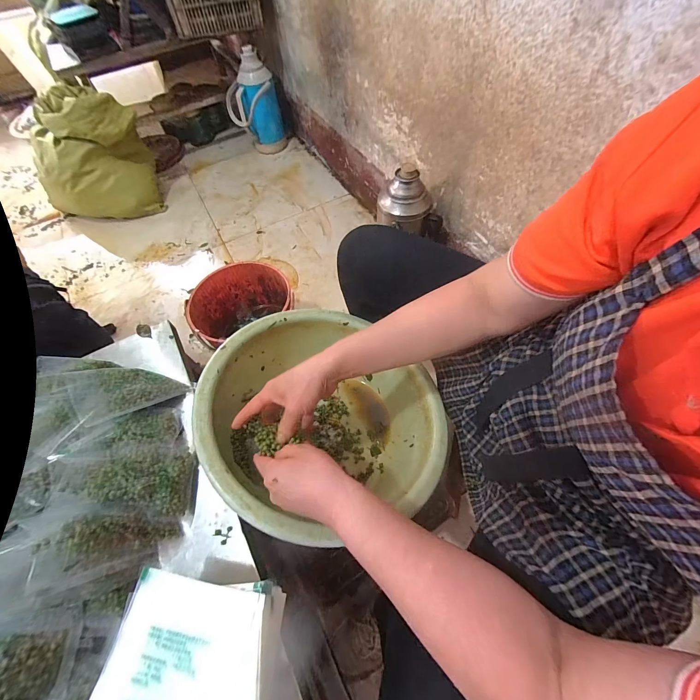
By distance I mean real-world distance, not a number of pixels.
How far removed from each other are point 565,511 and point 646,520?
5.32 inches

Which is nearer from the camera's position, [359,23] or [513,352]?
[513,352]

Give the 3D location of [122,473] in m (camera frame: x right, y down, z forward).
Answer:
(-0.247, 0.135, 0.333)

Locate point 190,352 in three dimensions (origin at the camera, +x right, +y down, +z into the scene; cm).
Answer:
(-53.4, 0.9, 102.5)

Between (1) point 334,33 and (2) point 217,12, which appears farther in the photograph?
(2) point 217,12

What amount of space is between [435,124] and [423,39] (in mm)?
172

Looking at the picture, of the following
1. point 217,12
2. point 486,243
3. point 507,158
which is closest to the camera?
point 507,158

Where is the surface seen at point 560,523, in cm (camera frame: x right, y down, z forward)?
(22.6, 18.6, 32.8)

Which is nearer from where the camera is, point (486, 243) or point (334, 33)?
point (486, 243)

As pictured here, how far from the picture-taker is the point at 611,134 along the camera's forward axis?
48.7cm

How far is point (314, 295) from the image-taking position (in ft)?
3.606

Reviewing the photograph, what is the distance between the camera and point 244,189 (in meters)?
1.516

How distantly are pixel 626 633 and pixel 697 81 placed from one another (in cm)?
43.5

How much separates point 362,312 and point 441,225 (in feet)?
1.697

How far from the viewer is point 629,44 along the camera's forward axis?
1.401 feet

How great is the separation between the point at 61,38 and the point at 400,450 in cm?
190.9

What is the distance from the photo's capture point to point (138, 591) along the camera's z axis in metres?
0.272

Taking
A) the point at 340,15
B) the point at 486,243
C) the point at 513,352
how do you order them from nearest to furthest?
the point at 513,352
the point at 486,243
the point at 340,15

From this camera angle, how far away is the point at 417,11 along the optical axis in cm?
70.1

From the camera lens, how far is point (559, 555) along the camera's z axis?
31.8 cm

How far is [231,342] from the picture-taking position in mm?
498

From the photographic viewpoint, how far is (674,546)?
21.3 centimetres

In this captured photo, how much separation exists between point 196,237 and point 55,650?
1.327 metres
